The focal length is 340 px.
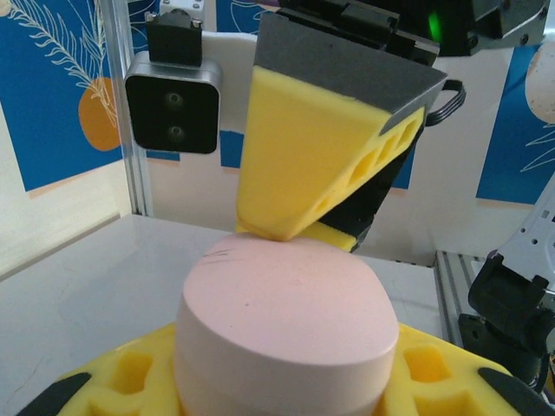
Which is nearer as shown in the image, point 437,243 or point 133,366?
point 133,366

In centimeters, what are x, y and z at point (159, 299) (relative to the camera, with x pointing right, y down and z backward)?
(-19.0, 14.9, -54.2)

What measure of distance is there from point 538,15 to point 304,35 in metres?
0.176

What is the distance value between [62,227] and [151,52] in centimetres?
69.1

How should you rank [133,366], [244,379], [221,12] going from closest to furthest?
[244,379]
[133,366]
[221,12]

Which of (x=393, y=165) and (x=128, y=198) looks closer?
(x=393, y=165)

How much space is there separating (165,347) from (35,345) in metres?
0.504

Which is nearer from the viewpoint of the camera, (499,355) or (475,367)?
(475,367)

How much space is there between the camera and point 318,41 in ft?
0.312

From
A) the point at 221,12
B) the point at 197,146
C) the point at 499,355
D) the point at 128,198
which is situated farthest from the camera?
the point at 128,198

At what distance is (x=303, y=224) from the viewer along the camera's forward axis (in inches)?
3.28

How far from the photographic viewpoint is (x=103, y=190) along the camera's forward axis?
79.7 cm

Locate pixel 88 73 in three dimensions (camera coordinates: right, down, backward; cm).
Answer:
(-40.1, -28.0, -71.1)

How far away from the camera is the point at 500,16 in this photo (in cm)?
17.8

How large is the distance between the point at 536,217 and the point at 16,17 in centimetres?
80.3

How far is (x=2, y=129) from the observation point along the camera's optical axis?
566mm

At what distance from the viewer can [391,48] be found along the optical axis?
126mm

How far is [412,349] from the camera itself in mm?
71

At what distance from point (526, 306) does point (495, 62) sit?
1.399 ft

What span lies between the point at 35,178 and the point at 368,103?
73.1 centimetres

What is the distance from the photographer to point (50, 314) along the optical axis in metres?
0.504

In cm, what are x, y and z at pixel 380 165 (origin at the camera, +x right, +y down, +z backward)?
(3.0, -1.2, -9.9)

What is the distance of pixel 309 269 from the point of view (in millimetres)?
74
